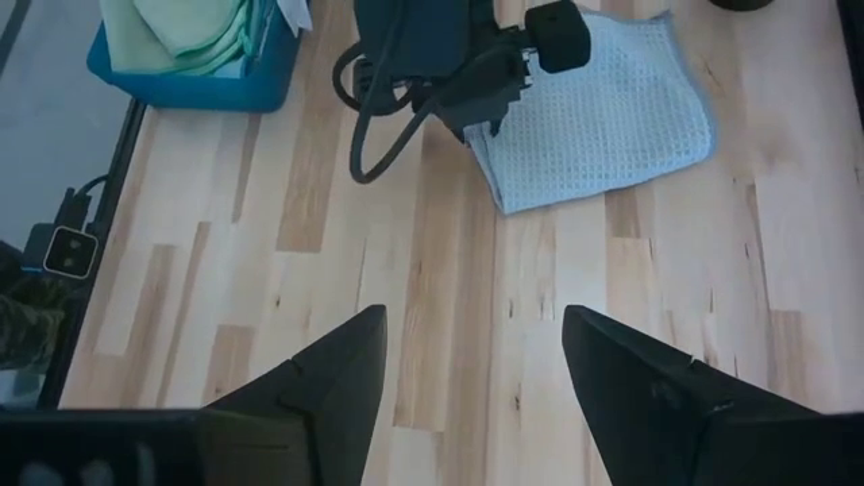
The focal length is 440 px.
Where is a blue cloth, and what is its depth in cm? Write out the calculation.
Position in the image: (610, 123)
Endpoints: (473, 149), (687, 71)
Apparent size = sqrt((687 - 473)^2 + (149 - 71)^2) = 228 px
Physical size ≈ 22.8 cm
Distance = focal length * physical size / apparent size = 440 * 22.8 / 228 = 44.0 cm
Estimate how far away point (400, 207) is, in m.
0.422
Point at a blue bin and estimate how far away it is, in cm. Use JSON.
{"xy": [253, 93], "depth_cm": 43.6}
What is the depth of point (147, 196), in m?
0.456
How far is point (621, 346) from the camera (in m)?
0.080
